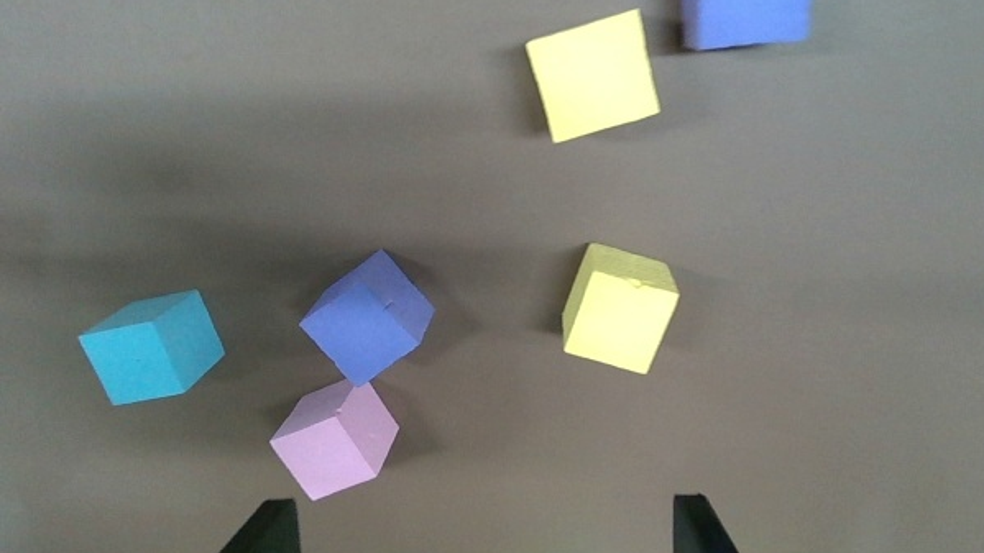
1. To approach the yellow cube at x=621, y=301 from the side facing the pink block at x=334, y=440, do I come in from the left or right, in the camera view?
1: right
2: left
2
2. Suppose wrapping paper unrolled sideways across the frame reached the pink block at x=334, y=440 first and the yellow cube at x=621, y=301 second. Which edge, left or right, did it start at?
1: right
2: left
2
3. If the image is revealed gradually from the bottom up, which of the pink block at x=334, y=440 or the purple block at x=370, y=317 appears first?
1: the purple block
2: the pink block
2
